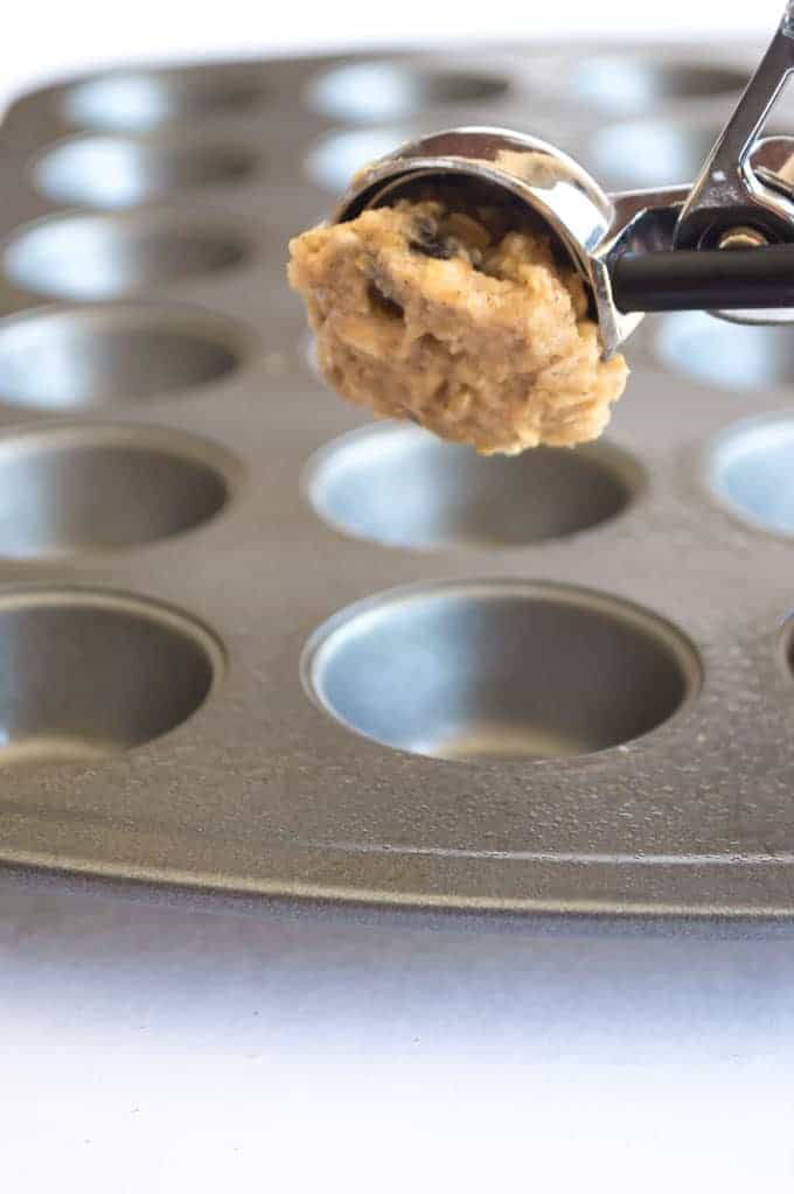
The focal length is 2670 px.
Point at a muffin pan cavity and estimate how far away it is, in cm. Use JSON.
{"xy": [500, 671], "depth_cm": 33.4}
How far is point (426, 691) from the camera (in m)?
0.33
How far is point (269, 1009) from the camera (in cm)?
27.5
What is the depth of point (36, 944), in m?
0.28
